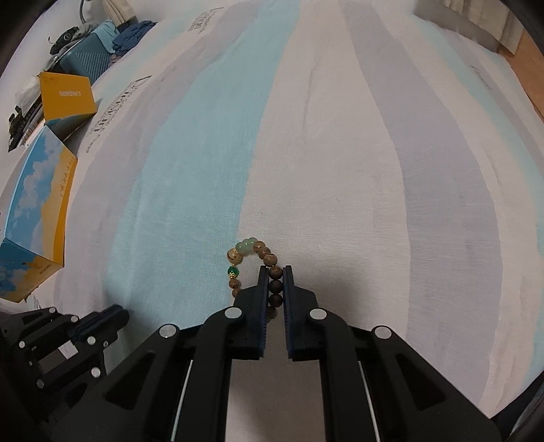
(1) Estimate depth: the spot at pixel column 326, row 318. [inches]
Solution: 3.0 inches
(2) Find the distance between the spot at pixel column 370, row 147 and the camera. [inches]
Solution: 7.6 inches
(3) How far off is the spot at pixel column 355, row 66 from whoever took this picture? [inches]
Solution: 10.8 inches
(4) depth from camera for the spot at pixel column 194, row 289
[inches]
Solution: 6.2 inches
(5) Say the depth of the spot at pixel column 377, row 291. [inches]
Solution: 5.7 inches
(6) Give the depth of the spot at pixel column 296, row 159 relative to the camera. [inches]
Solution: 7.6 inches
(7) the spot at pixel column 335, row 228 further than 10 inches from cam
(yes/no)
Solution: No
